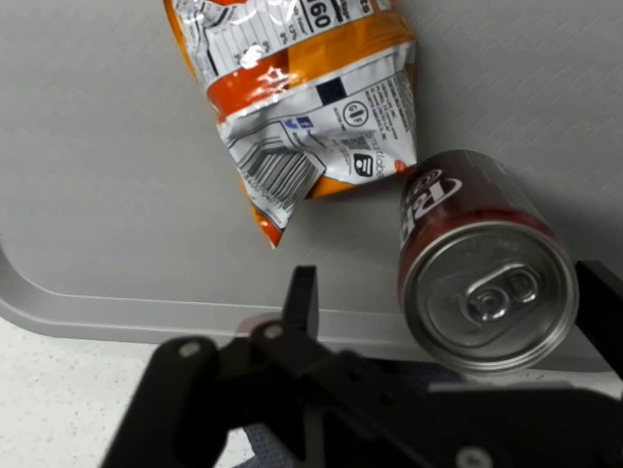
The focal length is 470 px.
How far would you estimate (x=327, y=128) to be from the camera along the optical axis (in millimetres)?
180

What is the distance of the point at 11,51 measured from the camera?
0.256 metres

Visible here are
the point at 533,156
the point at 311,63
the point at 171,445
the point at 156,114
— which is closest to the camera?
the point at 171,445

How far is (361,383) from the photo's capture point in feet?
0.287

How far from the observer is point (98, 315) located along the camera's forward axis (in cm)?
30.1

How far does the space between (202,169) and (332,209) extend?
73mm

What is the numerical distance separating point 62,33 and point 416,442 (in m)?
0.260

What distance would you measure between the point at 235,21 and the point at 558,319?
0.149 m

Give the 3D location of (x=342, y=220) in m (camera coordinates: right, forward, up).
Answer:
(0.017, 0.255, 0.008)

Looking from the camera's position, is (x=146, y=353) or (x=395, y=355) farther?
(x=146, y=353)

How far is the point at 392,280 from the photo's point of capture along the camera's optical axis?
0.861 ft

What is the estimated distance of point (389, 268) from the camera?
0.853 feet

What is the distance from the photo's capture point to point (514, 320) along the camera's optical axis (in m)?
0.145

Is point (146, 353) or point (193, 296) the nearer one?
point (193, 296)

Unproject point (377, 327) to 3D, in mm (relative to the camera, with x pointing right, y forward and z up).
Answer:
(38, 269, -53)

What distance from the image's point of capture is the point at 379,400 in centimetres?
8.3

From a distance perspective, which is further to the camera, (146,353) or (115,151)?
(146,353)

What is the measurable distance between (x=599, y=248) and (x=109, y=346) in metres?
0.298

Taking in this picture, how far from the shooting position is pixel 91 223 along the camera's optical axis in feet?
0.936

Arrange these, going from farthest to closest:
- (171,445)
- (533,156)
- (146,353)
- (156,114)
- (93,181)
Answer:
(146,353), (93,181), (156,114), (533,156), (171,445)

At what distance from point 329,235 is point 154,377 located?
0.168 m

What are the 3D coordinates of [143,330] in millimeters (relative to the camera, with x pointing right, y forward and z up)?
(-100, 294, -57)
